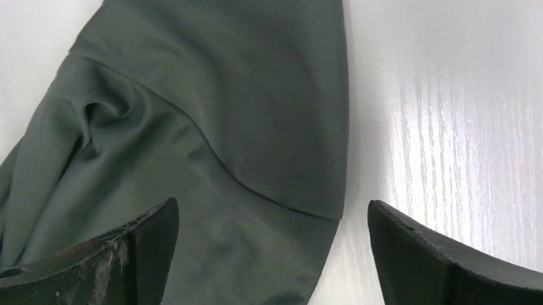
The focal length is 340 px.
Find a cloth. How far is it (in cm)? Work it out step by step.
Position in the image: (191, 112)
Edges: (6, 158), (345, 158)
Span in pixels = 345 - 6 = 339 px
Physical span ≈ 19.8 cm
Distance = focal length × physical span / span in pixels = 340 × 19.8 / 339 = 19.9 cm
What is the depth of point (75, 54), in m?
0.184
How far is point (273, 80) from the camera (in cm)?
18.4
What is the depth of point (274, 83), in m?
0.184
